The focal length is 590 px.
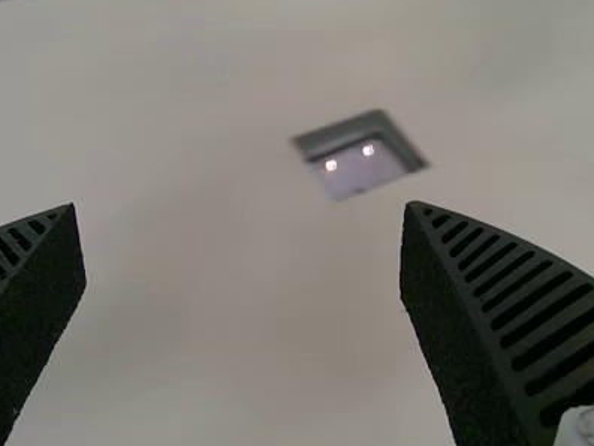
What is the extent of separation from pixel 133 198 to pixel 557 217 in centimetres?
22.0

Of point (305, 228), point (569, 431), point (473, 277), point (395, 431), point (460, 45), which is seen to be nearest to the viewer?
point (569, 431)

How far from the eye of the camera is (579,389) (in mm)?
80

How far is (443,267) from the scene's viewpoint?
109 mm

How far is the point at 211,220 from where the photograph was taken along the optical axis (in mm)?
293

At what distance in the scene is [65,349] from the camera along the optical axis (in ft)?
0.816

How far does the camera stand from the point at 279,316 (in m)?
0.265

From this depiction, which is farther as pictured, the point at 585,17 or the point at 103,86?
the point at 585,17

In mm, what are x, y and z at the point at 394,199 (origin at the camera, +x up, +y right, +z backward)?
(12, 51, -308)

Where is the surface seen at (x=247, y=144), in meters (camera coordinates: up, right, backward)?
(0.044, -0.028, -0.324)

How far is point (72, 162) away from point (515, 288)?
0.864 ft

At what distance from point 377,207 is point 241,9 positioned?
182 millimetres

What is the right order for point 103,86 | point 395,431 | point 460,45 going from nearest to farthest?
point 395,431, point 103,86, point 460,45

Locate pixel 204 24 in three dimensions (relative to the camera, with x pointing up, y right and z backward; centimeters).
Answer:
(13.1, -6.1, -38.2)

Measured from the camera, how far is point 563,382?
0.082 m

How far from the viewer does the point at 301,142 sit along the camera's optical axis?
327mm

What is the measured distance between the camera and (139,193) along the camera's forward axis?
29.9 centimetres

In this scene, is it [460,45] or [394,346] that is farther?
[460,45]

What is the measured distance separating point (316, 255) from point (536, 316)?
0.194 metres

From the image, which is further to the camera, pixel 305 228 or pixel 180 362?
pixel 305 228

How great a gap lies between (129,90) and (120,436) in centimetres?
20.0

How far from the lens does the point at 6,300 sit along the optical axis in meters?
0.100

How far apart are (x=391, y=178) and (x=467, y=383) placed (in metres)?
0.227
